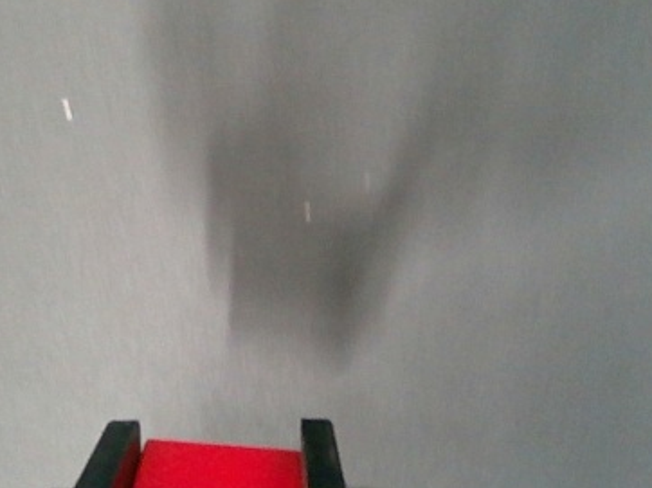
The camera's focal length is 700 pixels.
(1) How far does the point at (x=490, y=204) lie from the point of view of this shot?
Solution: 7.8 inches
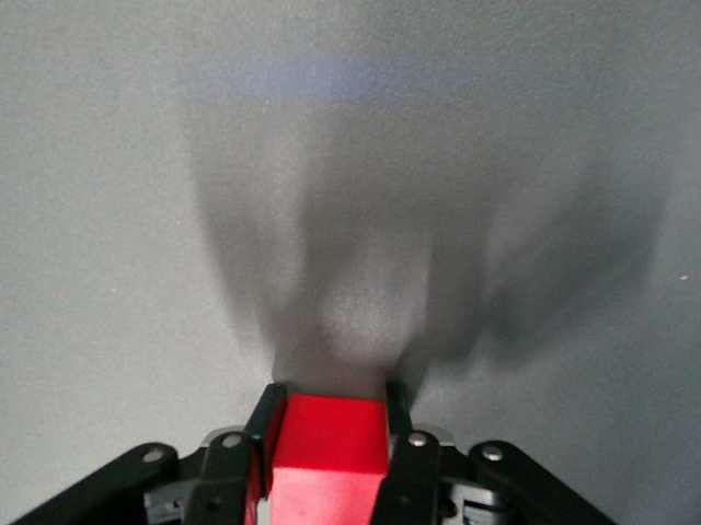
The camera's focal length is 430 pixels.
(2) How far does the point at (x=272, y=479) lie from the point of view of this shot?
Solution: 4.9 inches
